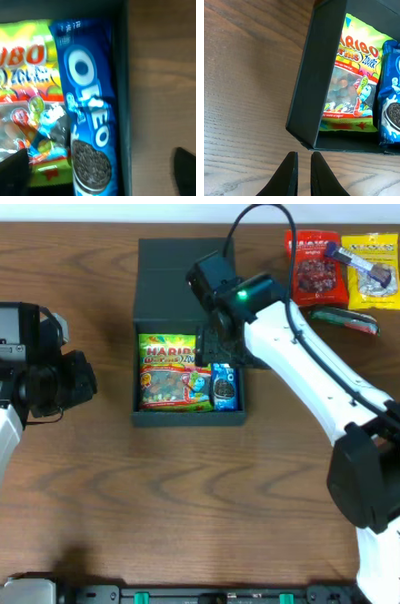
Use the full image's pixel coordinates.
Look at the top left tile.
Give me the side offset to the Oreo packet at (87, 125), measured from the fingertips. Measure in millimeters. Positive means left.
+10
how far in front of the tool tip is the Oreo packet at (87, 125), along the approach
Measure in millimeters.
56
